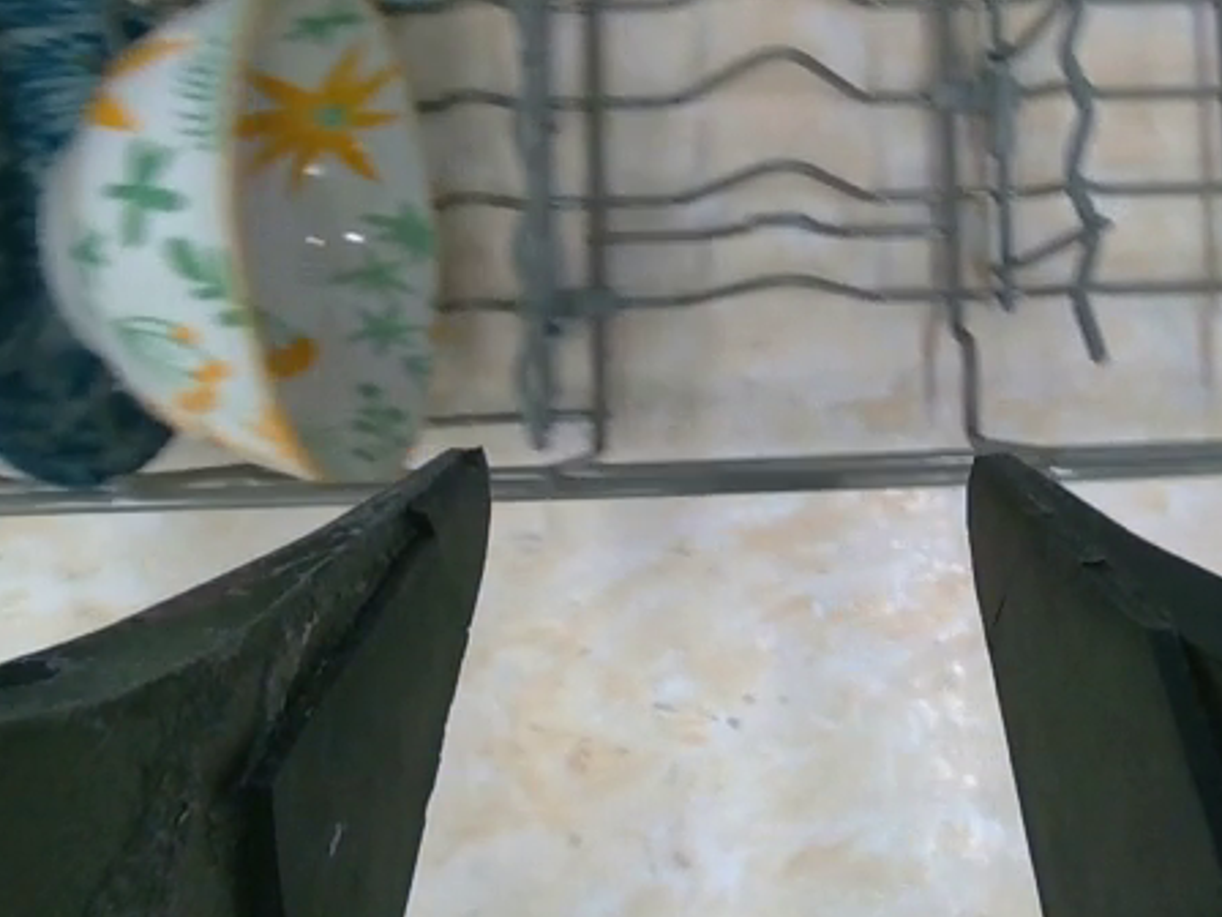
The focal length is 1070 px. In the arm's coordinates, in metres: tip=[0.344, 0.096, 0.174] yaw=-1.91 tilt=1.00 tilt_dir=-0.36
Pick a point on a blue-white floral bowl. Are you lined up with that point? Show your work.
Blue-white floral bowl: at (1, 42)
Spot straight below the gripper: (715, 467)
Gap right in the picture ≈ -0.164 m
Gap up in the picture ≈ 0.095 m
Picture right, in the arm's axes = (cos(yaw), sin(yaw)) = (cos(-1.91), sin(-1.91)) = (-0.333, -0.943)
Picture up, in the arm's axes = (-sin(yaw), cos(yaw)) = (0.943, -0.333)
Move = gap right × picture right + gap up × picture up = -0.164 × (-0.333, -0.943) + 0.095 × (0.943, -0.333) = (0.144, 0.123) m
Goal = tip + move = (0.344, 0.096) + (0.144, 0.123) = (0.488, 0.219) m
Length of the move = √(0.144² + 0.123²) = 0.189 m
Lined up (within 0.02 m)? 0.189 ≥ 0.02, so no
